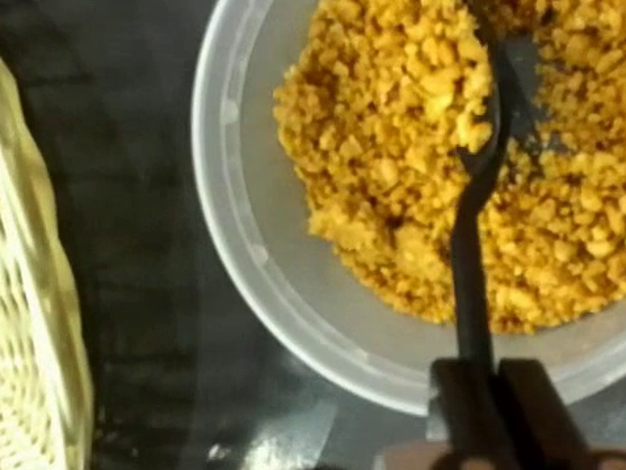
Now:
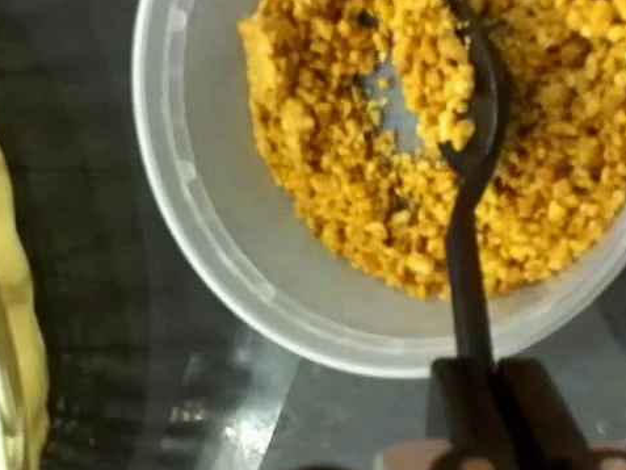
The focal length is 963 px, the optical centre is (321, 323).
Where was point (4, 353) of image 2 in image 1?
[66, 357]
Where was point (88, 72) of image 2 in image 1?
[134, 79]
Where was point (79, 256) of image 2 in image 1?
[123, 265]
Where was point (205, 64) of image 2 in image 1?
[273, 66]
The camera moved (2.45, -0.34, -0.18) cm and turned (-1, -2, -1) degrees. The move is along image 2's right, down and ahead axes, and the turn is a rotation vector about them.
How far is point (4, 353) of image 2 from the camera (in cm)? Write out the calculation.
Same point in image 1: (66, 357)
Lens distortion: small
With the camera's turn undone = (66, 357) rotated by (1, 2, 1) degrees = (101, 336)
Shift in x = 101 − 4 = 97 px
Pixels from centre = 101 − 321 = -220 px
Depth = (focal length × move right − pixels from centre × move ahead) / shift = (963 × 2.45 − (-220) × (-0.18)) / 97 = (2359.35 − 39.6) / 97 = 2319.75 / 97 = 23.9 cm
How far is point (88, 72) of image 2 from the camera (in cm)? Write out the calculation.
Same point in image 1: (134, 79)
Lens distortion: small
With the camera's turn undone = (134, 79) rotated by (1, 2, 1) degrees = (172, 60)
Shift in x = 172 − 88 = 84 px
Pixels from centre = 172 − 321 = -149 px
Depth = (focal length × move right − pixels from centre × move ahead) / shift = (963 × 2.45 − (-149) × (-0.18)) / 84 = (2359.35 − 26.82) / 84 = 2332.53 / 84 = 27.8 cm
